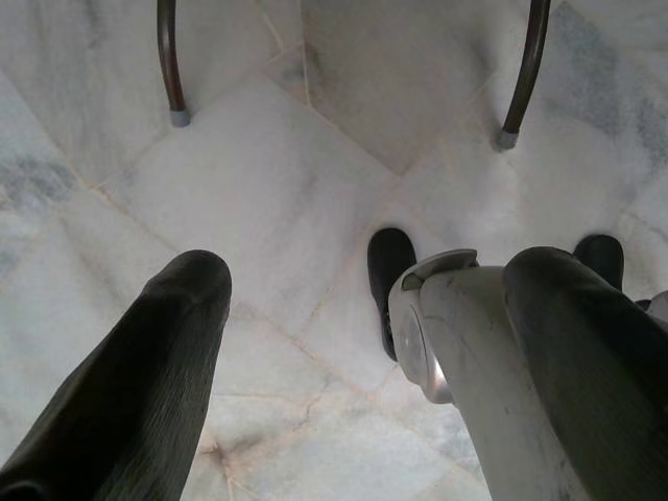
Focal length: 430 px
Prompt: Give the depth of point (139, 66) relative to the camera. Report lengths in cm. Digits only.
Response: 58

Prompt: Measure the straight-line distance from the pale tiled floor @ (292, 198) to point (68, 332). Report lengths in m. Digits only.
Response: 0.38

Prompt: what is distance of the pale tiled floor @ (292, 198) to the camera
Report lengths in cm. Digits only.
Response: 59

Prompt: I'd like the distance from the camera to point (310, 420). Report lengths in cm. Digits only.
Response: 61

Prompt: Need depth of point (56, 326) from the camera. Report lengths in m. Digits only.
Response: 0.61

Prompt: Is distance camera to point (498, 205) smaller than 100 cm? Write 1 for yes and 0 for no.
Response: 1

